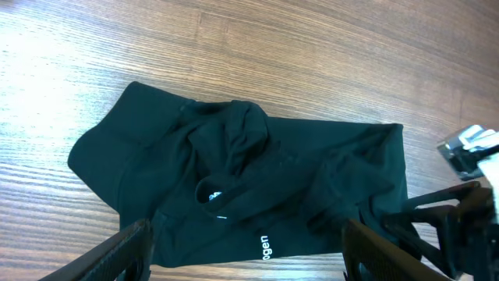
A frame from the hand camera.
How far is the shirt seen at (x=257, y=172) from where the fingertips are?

7.3 inches

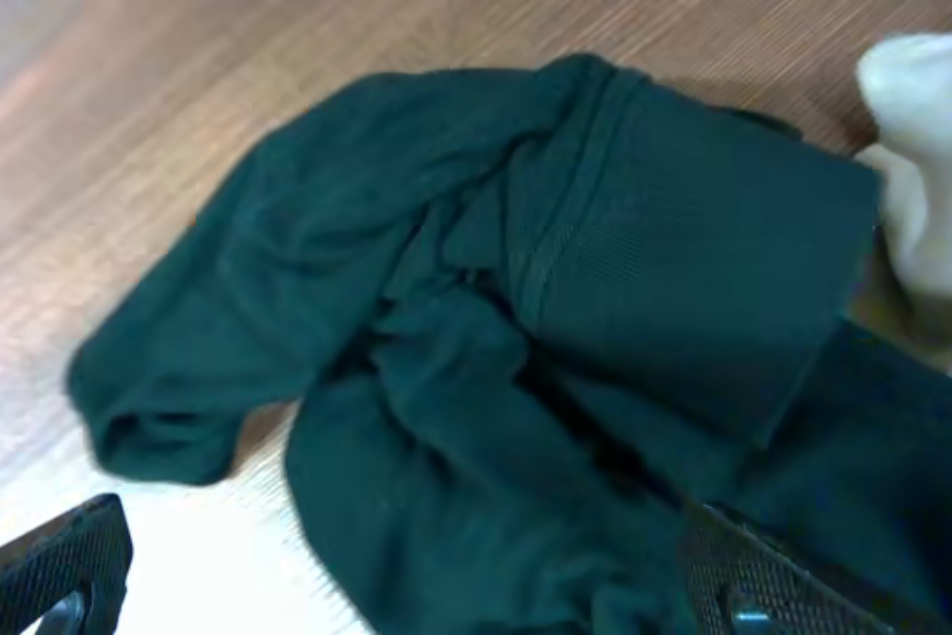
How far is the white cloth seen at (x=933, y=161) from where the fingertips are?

7.5 inches

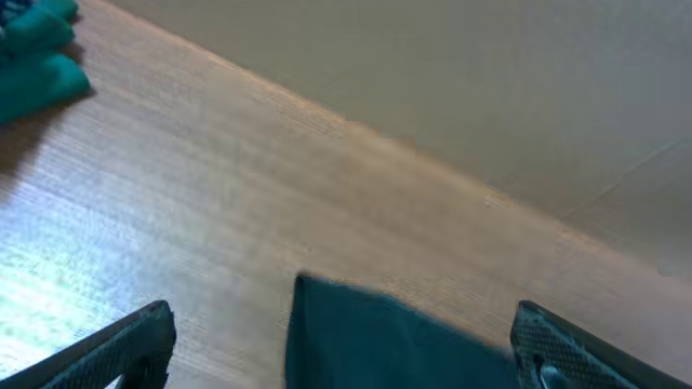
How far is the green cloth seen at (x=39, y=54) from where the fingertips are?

10.7 inches

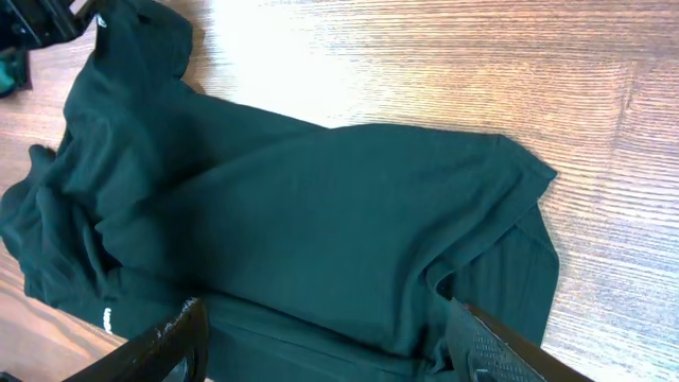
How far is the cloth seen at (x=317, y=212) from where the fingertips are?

8.2 inches

